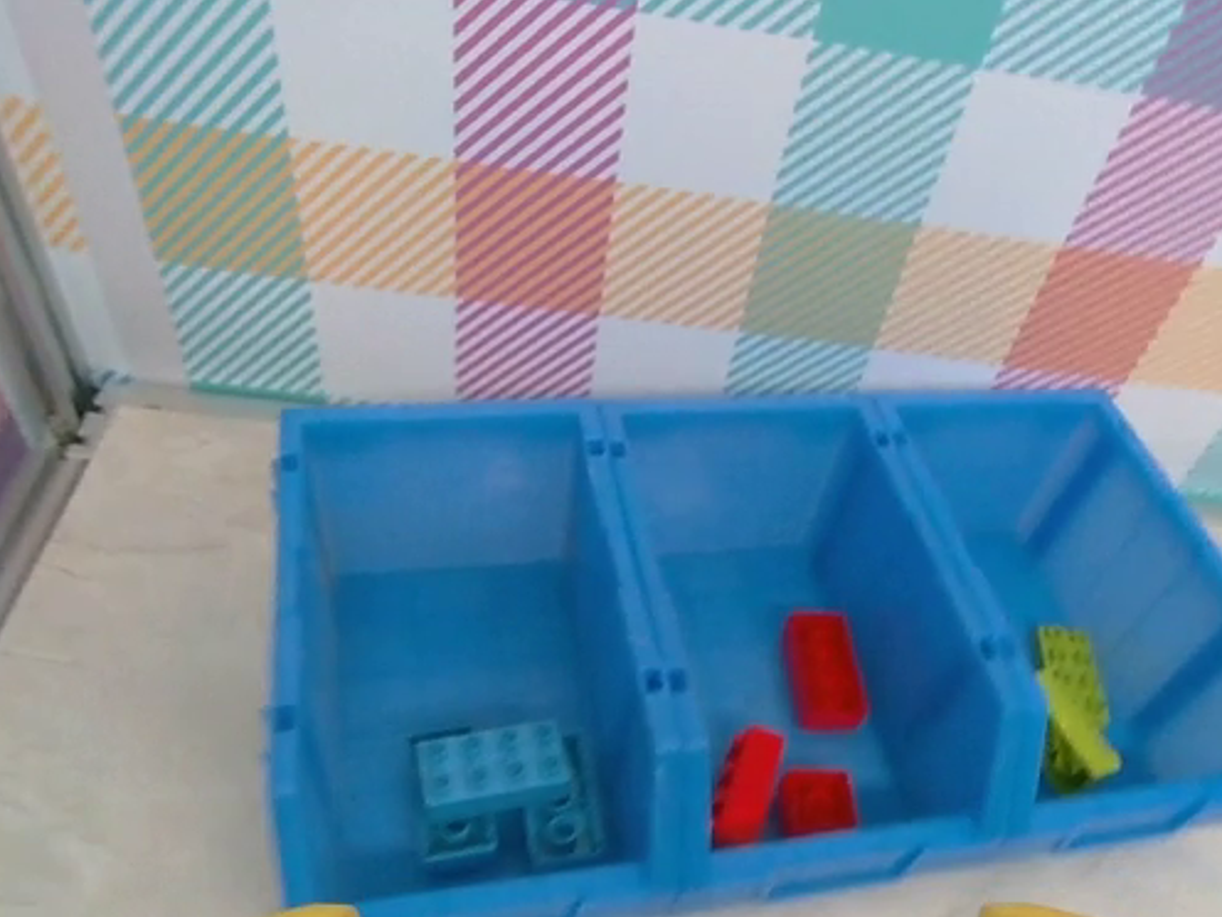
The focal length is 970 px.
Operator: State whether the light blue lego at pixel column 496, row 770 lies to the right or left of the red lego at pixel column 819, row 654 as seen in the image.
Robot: left
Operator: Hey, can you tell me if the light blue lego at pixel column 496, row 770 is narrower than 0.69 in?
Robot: No.
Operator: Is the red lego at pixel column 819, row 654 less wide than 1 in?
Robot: No.
